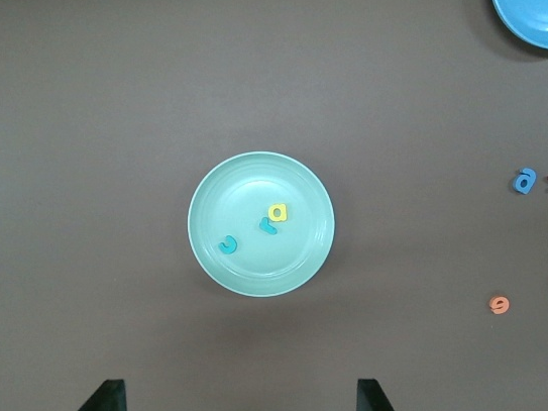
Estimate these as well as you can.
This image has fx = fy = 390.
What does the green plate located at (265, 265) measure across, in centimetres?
19.6 centimetres
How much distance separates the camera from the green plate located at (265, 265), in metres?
0.553 metres
